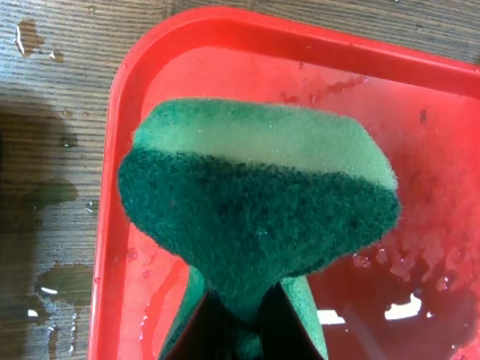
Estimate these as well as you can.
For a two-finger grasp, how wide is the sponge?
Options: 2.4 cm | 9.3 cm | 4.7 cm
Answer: 4.7 cm
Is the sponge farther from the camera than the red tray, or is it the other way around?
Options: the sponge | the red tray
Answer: the red tray
